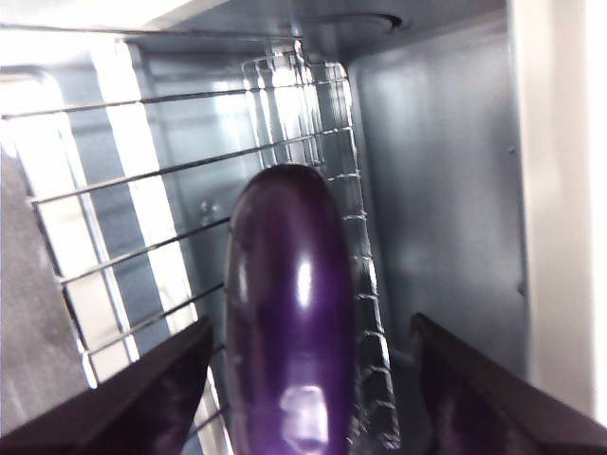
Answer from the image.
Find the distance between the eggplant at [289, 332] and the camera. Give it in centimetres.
11.3 centimetres.
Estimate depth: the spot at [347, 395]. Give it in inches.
4.7 inches.
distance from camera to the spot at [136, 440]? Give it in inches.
3.1 inches.
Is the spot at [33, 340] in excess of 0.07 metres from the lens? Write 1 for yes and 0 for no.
1
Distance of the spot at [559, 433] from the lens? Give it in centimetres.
6.7 centimetres.
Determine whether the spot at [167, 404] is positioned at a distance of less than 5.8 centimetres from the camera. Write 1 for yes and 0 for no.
0
